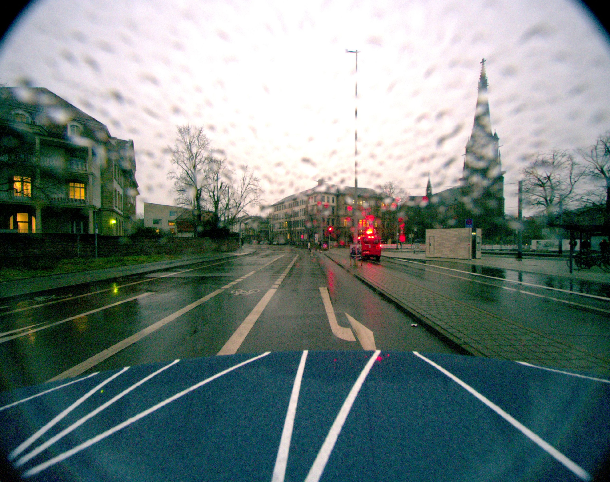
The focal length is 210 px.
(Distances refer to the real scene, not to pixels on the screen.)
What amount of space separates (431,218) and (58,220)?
84599 millimetres

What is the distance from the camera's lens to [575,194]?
3640 centimetres

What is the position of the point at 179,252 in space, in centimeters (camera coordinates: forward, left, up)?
(2768, 1639, -112)

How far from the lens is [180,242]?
27.8 metres

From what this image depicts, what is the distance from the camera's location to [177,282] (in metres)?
9.67

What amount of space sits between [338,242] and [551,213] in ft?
163

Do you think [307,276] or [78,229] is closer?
[307,276]

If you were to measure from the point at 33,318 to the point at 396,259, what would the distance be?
2182cm

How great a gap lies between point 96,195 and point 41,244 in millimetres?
14589

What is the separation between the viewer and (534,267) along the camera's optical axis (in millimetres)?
14013

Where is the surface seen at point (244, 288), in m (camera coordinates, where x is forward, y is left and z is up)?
(7.99, 2.29, -1.68)

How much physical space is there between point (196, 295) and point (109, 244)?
22.5 m

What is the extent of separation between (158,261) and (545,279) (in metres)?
24.4

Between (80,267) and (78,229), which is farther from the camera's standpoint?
(78,229)

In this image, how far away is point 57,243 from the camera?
1973 cm

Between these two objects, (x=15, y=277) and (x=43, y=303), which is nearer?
(x=43, y=303)

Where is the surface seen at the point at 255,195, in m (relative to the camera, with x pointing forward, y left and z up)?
(36.22, 8.57, 8.09)

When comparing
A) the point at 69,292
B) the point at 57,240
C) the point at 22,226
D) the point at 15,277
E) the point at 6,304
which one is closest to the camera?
the point at 6,304

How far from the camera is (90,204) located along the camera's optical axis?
2804cm

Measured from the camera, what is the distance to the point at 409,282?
8.49 meters

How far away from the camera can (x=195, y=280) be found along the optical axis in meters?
10.0

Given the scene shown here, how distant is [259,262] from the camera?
58.6ft

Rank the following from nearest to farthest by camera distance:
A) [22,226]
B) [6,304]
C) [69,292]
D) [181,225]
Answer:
[6,304]
[69,292]
[22,226]
[181,225]
